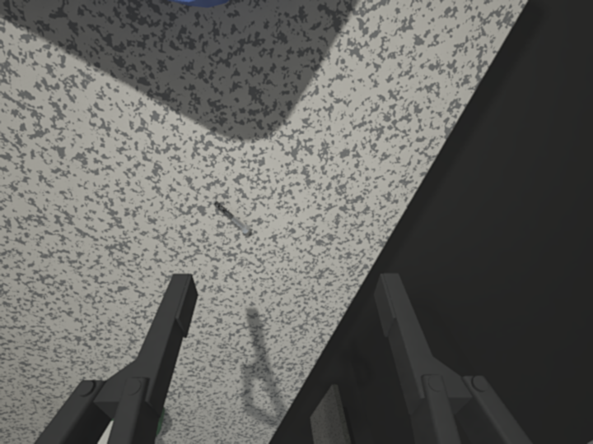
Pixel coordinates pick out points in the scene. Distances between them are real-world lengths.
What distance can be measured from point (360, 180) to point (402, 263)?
1415mm

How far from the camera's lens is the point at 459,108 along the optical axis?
193 mm

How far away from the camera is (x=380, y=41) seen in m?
0.167

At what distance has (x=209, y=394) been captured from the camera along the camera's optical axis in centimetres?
33.7

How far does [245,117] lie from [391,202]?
12.0 centimetres

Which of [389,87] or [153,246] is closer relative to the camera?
[389,87]

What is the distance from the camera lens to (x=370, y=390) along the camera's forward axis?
5.529 feet

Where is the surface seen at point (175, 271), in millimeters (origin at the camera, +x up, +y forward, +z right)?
(-39, 238, -95)

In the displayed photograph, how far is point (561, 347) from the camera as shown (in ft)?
7.088

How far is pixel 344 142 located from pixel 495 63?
118.4cm

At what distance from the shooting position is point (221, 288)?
0.253 metres

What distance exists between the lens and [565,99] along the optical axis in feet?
3.784

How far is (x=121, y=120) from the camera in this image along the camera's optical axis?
0.174m

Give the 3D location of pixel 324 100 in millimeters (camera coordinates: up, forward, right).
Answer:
(72, 181, 16)

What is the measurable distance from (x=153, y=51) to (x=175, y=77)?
0.015m

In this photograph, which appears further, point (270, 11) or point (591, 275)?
point (591, 275)

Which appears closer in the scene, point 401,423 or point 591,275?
point 401,423
